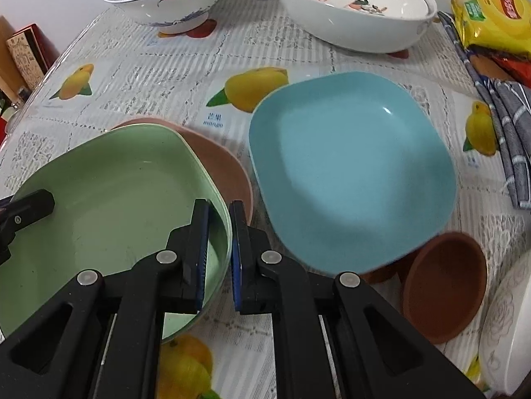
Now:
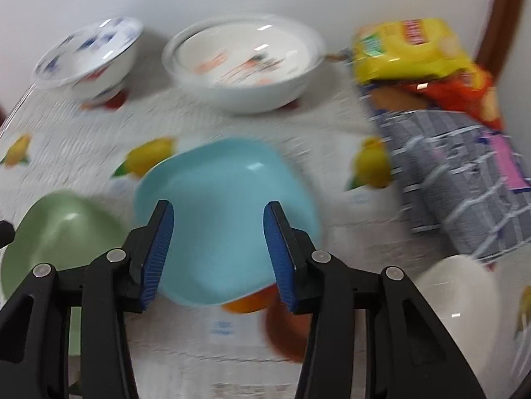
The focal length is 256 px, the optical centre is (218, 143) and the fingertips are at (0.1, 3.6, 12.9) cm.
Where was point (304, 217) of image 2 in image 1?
[439, 171]
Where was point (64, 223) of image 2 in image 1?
[140, 159]
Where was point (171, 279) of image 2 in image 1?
[290, 229]
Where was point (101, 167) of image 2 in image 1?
[191, 94]
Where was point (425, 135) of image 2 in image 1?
[526, 109]
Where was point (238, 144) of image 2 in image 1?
[367, 80]
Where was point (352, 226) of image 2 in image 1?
[469, 190]
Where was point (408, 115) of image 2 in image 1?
[510, 86]
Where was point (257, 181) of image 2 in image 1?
[388, 123]
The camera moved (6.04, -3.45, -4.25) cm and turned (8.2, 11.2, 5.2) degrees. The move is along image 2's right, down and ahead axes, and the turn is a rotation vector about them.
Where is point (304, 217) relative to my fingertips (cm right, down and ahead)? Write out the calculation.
Match in image 1: (439, 171)
Lens distortion: too large to triangulate
Estimated depth ≈ 19.4 cm
Right of the camera ≈ 7.0 cm
Down from the camera ≈ 6.0 cm
From the fingertips = (right, down, depth) - fingertips = (7.0, 6.0, 19.4) - (0.1, 3.6, 12.9) = (6.9, 2.4, 6.5) cm
Is that point where the fingertips would close? no
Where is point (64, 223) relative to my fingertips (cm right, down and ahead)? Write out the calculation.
Match in image 1: (140, 159)
Lens distortion: too large to triangulate
Estimated depth ≈ 21.6 cm
Right of the camera ≈ -15.7 cm
Down from the camera ≈ 8.1 cm
From the fingertips = (right, down, depth) - fingertips = (-15.7, 8.1, 21.6) - (0.1, 3.6, 12.9) = (-15.8, 4.5, 8.7) cm
Is that point where the fingertips would close? no
